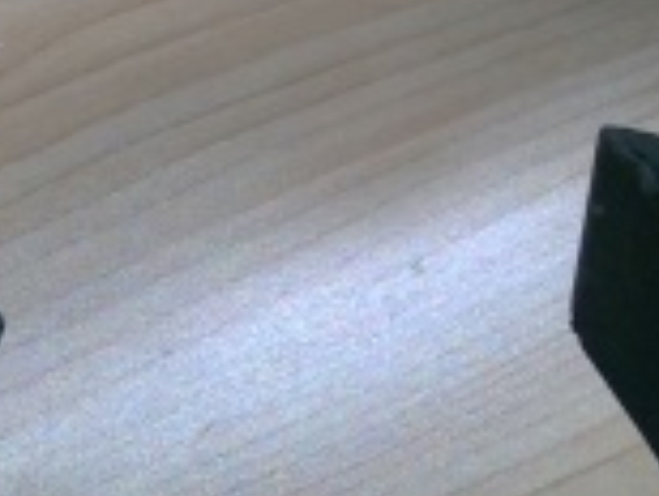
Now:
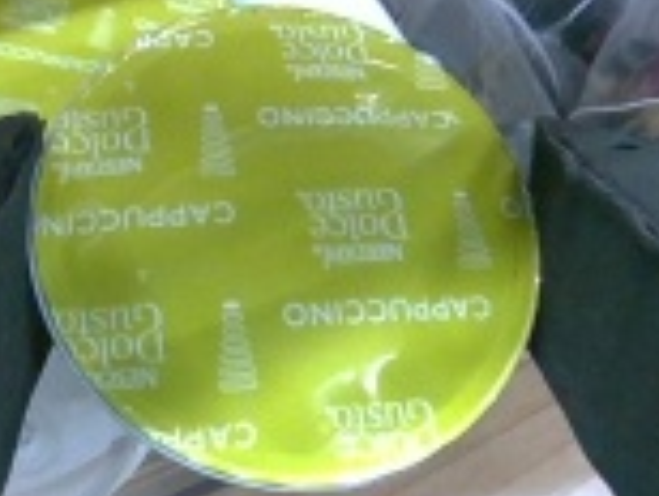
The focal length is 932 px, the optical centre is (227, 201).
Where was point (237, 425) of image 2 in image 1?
out of view
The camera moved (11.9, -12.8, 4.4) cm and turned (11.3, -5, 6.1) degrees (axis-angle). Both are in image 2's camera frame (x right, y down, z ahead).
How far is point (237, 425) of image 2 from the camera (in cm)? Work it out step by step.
In image 1: out of view, so can't triangulate
Depth by eye ≈ 8.9 cm
